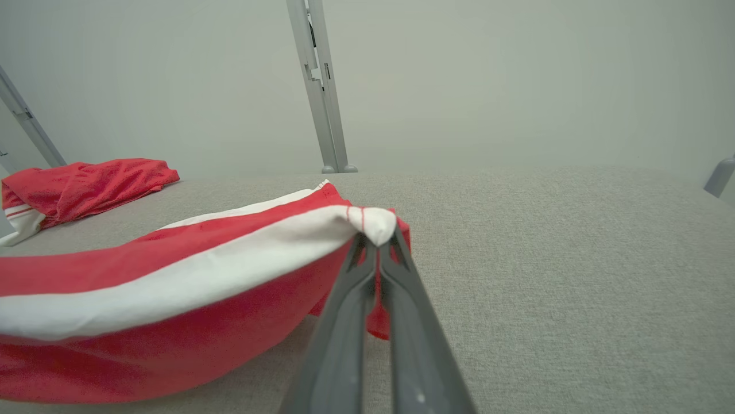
Checking pixel (352, 22) against the red garment at (85, 183), the one with less depth is the red garment at (85, 183).
The segment joining pixel (677, 337) and the red garment at (85, 183) has a length of 29.4 inches.
The camera sees pixel (633, 218) at a depth of 11.9 inches.
From the viewpoint of this photo, pixel (298, 155) is 32.0 inches away.
